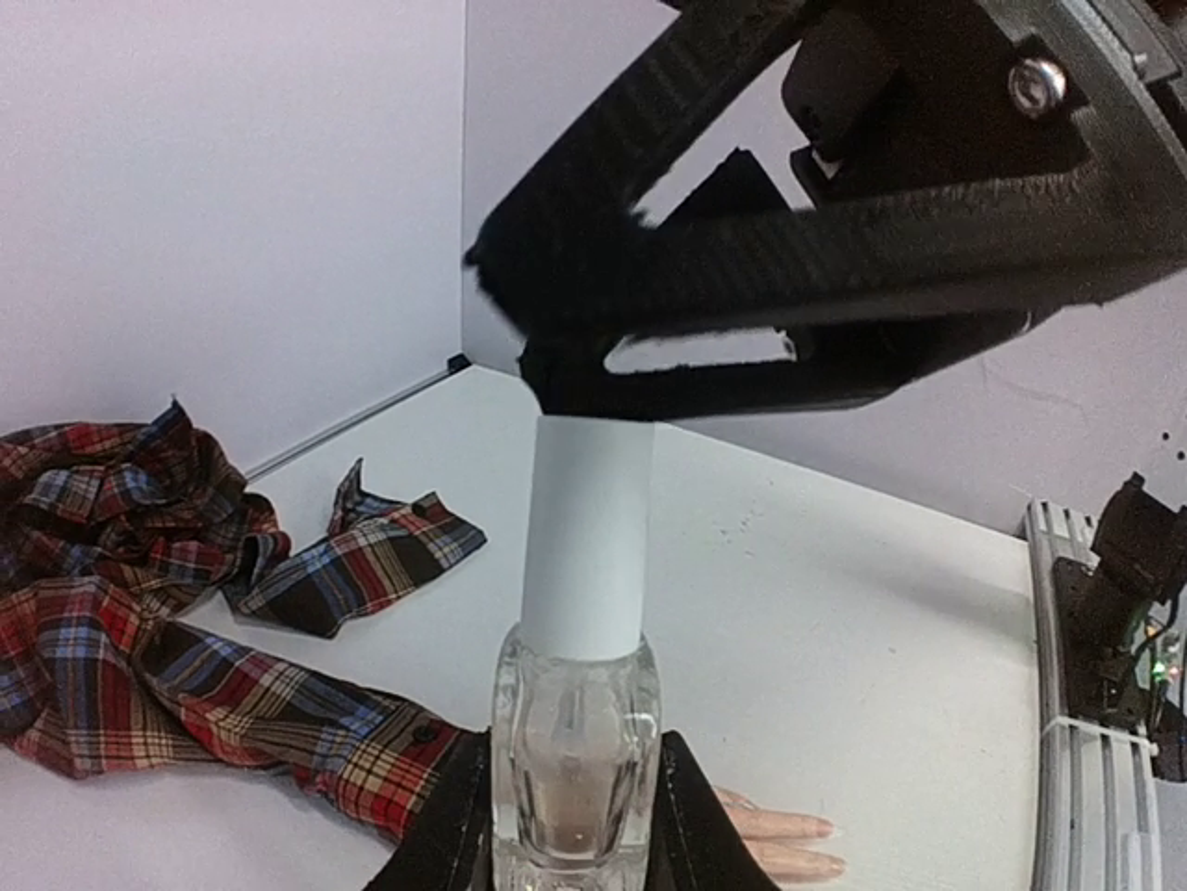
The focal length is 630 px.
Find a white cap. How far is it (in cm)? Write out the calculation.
Position in the image: (590, 477)
Endpoints: (578, 660), (598, 419)
Apparent span = sqrt((598 - 578)^2 + (660 - 419)^2) = 242 px
Actual span ≈ 3.1 cm
Distance from the camera = focal length * actual span / apparent span = 630 * 3.1 / 242 = 8.1 cm
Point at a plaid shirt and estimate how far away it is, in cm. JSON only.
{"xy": [125, 518], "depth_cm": 37.5}
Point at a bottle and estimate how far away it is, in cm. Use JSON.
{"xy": [575, 723], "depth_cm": 7.6}
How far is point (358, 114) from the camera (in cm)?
58.9
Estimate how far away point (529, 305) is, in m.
0.064
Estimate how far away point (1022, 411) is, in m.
0.522
